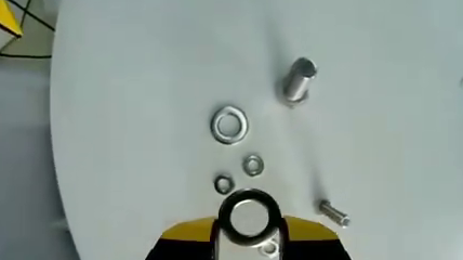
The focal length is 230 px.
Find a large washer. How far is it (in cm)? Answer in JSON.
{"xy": [228, 124], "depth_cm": 22.4}
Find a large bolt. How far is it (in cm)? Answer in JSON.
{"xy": [299, 78], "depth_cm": 16.6}
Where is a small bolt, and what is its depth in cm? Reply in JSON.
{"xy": [334, 213], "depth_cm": 16.4}
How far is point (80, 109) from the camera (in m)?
0.237
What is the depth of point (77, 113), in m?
0.237
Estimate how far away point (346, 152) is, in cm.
21.3
